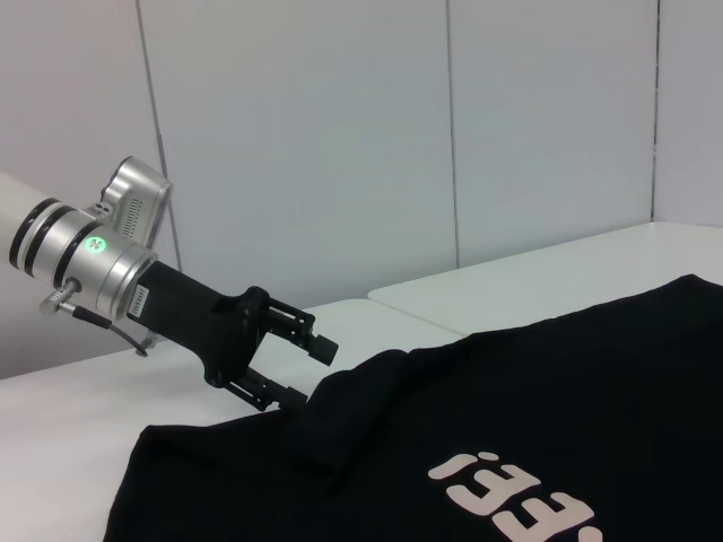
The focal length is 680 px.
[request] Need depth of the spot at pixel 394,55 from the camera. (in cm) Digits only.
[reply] 87.3
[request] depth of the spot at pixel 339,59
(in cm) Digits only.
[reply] 84.1
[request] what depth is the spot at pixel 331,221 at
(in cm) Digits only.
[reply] 88.2
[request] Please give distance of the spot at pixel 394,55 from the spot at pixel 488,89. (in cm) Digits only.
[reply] 15.3
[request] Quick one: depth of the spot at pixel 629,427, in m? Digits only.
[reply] 0.488
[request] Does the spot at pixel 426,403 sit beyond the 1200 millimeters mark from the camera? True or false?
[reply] false
